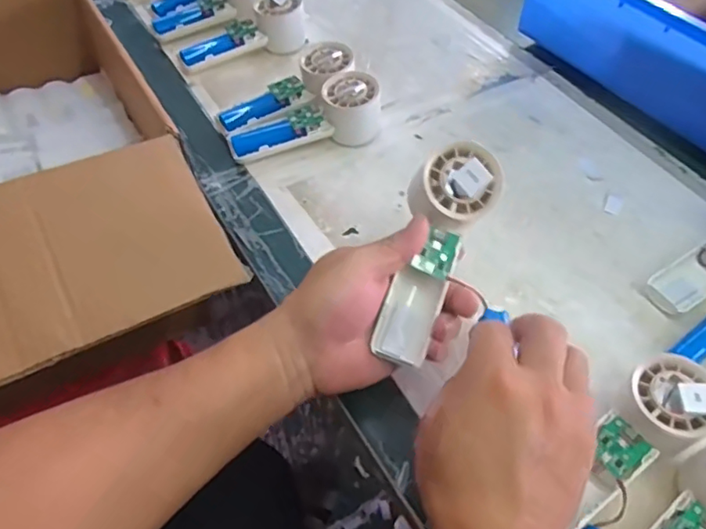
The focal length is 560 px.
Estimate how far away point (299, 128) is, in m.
0.531
